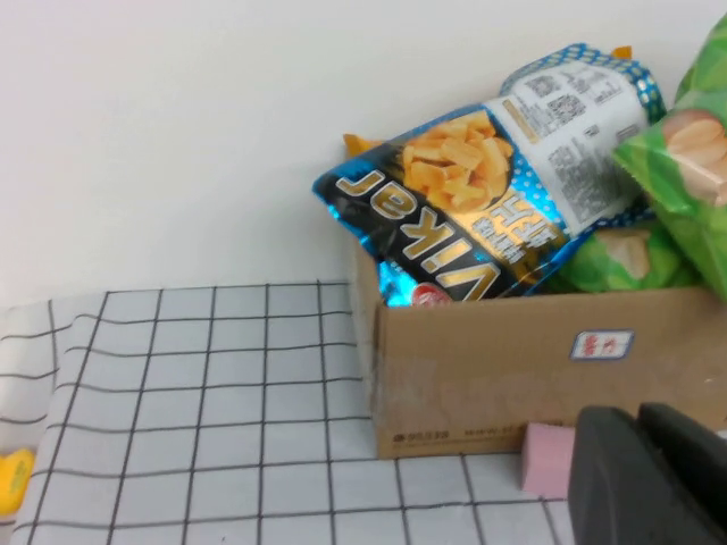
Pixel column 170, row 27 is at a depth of 50 centimetres.
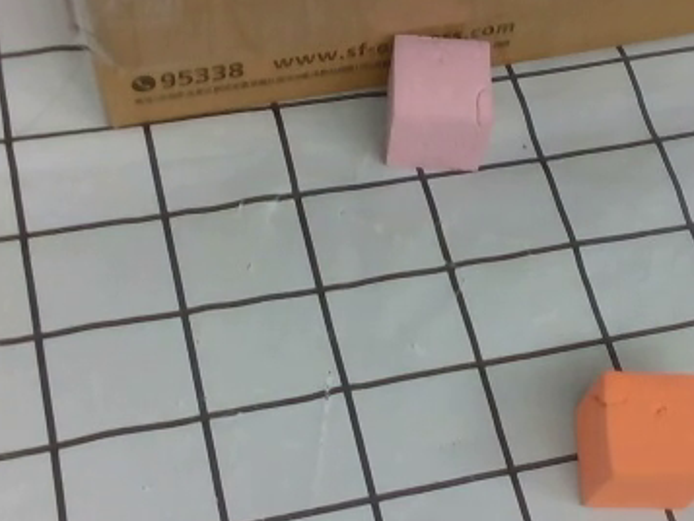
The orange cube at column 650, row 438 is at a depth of 36 centimetres.
